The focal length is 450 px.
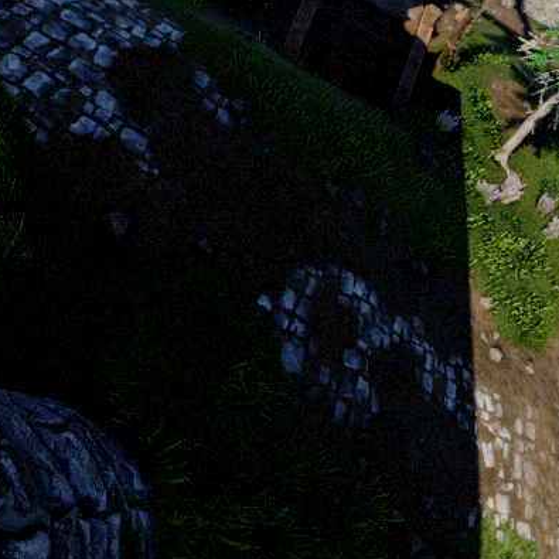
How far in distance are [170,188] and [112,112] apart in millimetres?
1249

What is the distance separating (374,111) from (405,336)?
18.2ft

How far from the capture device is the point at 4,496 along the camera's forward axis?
2172 millimetres

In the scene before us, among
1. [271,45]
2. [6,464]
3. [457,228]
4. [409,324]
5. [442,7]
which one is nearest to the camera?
[6,464]

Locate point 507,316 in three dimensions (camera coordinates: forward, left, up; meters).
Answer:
(10.09, -5.29, -0.83)

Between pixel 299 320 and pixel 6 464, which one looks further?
pixel 299 320

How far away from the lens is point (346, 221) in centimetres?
779

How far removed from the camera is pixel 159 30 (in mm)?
7231

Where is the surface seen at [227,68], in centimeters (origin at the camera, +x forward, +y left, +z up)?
(758, 86, 361)

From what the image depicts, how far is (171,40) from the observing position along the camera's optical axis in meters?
7.25

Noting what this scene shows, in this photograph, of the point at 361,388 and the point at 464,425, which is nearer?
the point at 361,388

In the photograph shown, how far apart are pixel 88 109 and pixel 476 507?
8.63 meters

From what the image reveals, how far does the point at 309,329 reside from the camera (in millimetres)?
6778

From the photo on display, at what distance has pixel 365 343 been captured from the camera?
7.40m

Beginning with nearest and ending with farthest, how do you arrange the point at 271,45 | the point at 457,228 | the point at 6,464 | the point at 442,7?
1. the point at 6,464
2. the point at 457,228
3. the point at 271,45
4. the point at 442,7

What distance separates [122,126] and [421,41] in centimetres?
871

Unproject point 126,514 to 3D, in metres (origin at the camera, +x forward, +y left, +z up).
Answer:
(3.77, 1.15, -1.79)

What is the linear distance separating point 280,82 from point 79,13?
335cm

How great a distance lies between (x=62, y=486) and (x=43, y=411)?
0.96m

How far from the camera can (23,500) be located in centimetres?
228

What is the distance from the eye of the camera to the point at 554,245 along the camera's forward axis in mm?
11971

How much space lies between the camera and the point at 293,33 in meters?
10.5

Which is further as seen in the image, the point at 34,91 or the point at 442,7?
the point at 442,7
